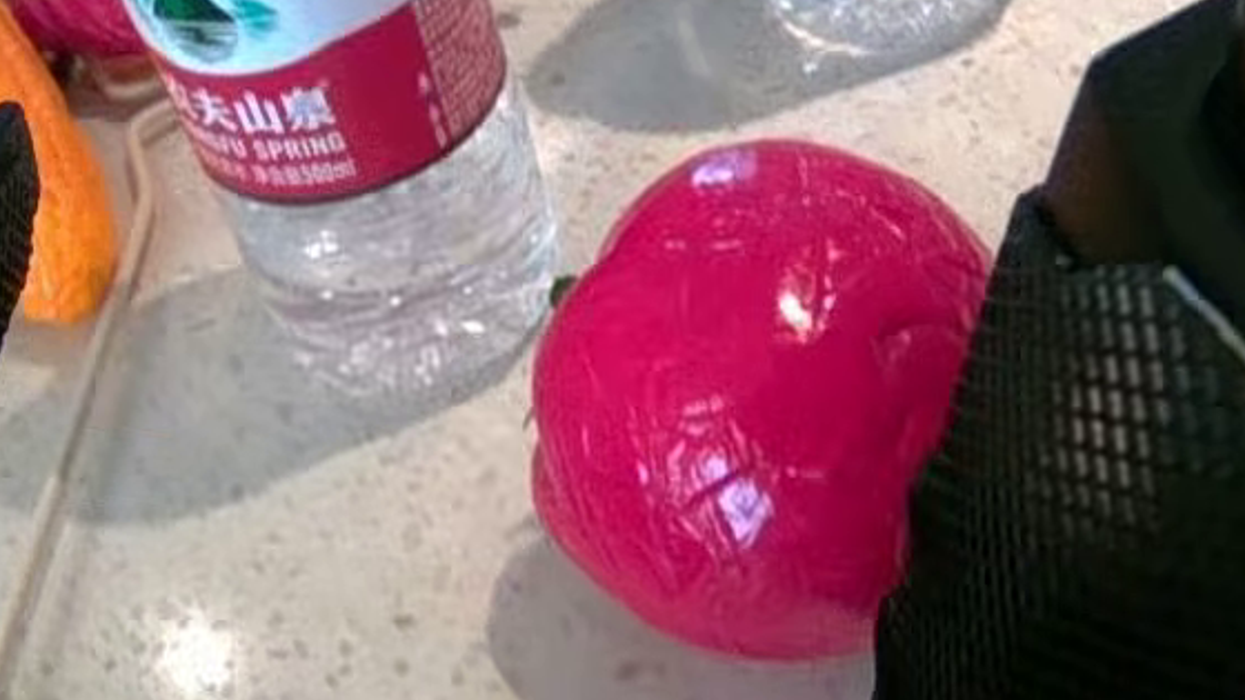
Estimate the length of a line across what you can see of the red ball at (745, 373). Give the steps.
Physical span ≈ 7.9 cm
Endpoints: (662, 632), (820, 144)
Span in the image = √((820 - 662)² + (632 - 144)²) = 513 px
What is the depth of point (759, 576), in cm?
20.5
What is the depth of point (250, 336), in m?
0.327
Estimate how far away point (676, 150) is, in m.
0.339
